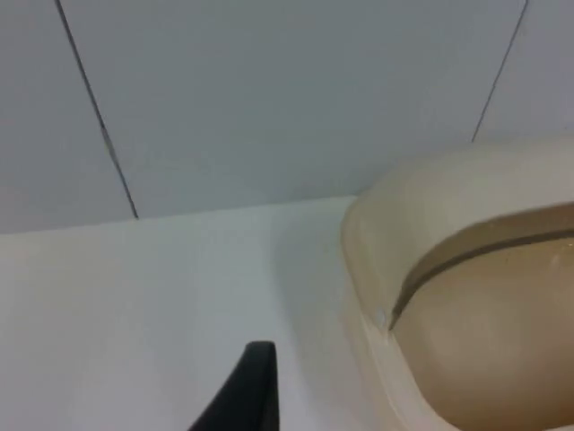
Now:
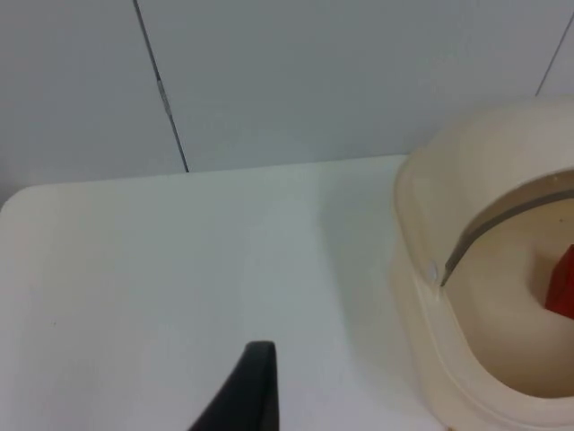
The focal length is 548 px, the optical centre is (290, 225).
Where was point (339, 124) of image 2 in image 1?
[287, 167]
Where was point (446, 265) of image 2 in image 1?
[393, 310]
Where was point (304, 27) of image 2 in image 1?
[249, 77]
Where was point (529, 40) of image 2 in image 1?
[464, 88]
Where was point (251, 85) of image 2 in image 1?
[198, 132]
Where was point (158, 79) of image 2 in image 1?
[103, 127]
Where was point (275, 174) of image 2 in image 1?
[226, 217]
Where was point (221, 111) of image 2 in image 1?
[168, 157]
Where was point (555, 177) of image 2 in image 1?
[490, 224]
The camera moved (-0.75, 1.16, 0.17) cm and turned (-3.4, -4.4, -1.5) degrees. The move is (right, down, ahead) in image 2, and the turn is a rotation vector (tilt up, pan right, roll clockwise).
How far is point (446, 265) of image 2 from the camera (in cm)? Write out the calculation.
Match in image 1: (393, 310)
Lens distortion: small
With the camera's turn undone = (393, 310) rotated by (3.4, 4.4, 1.5) degrees = (434, 281)
Parallax in y = 281 - 265 = 16 px
Pixels from centre = 281 - 225 = 56 px
Depth = (focal length × move down - pixels from centre × move ahead) / parallax = (548 × 1.16 - 56 × 0.17) / 16 = (635.68 - 9.52) / 16 = 626.16 / 16 = 39.1 cm
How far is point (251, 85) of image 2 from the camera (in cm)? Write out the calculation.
Match in image 1: (198, 132)
Lens distortion: small
With the camera's turn undone = (198, 132) rotated by (3.4, 4.4, 1.5) degrees = (243, 97)
Parallax in y = 97 - 85 = 12 px
Pixels from centre = 97 - 225 = -128 px
Depth = (focal length × move down - pixels from centre × move ahead) / parallax = (548 × 1.16 - (-128) × 0.17) / 12 = (635.68 - (-21.76)) / 12 = 657.44 / 12 = 54.8 cm
